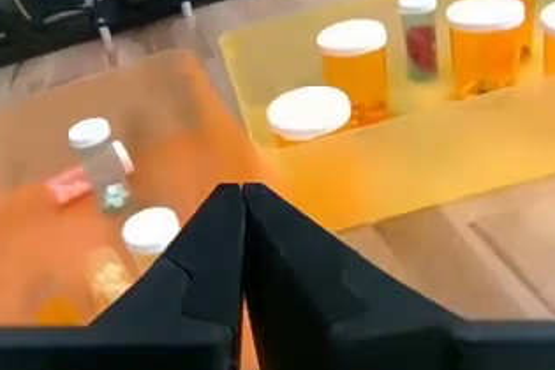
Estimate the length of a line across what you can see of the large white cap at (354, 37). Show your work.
Actual size: about 4.4 cm
Opposite edges: (318, 37), (386, 37)
Apparent size = 386 - 318 = 68 px
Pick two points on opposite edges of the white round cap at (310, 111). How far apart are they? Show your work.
Actual size: about 4.6 cm
Opposite edges: (269, 125), (348, 99)
Apparent size = sqrt((348 - 269)^2 + (125 - 99)^2) = 83 px
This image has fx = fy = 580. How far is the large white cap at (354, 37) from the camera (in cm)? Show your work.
Distance from the camera = focal length * actual size / apparent size = 580 * 4.4 / 68 = 37.5 cm
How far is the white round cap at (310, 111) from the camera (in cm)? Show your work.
Distance from the camera = focal length * actual size / apparent size = 580 * 4.6 / 83 = 32.1 cm
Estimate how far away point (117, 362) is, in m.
0.035
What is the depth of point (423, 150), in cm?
29.6
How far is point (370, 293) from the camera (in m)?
0.065
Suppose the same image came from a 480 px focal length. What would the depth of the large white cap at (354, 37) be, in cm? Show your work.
Distance from the camera = focal length * actual size / apparent size = 480 * 4.4 / 68 = 31.1 cm
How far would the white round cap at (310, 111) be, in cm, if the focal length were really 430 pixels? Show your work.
Distance from the camera = focal length * actual size / apparent size = 430 * 4.6 / 83 = 23.8 cm
